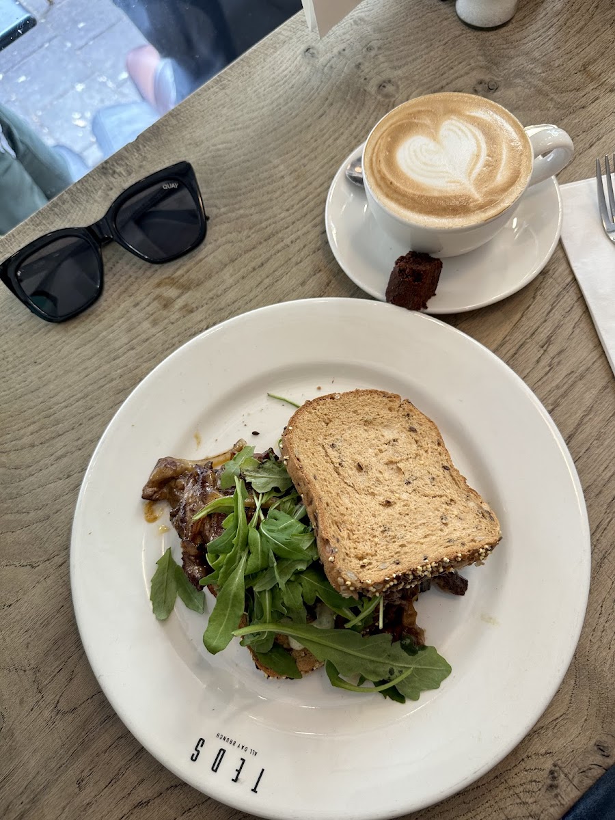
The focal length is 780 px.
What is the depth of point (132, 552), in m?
0.448
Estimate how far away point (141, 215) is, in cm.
52.9
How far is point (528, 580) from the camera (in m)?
0.423
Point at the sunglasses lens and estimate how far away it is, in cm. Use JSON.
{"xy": [160, 221], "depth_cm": 52.7}
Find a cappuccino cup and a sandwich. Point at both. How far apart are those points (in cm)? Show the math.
Cappuccino cup: pixel (454, 171), depth ~ 45.1 cm
Sandwich: pixel (326, 542), depth ~ 41.1 cm
Offset in the image plane ~ 22.1 cm
Depth offset = 45.1 - 41.1 = 4.0 cm
Straight-line distance = sqrt(offset in the image plane**2 + depth offset**2) = sqrt(22.1**2 + 4.0**2) = 22.5 cm
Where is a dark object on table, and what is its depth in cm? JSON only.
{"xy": [413, 280], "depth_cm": 45.6}
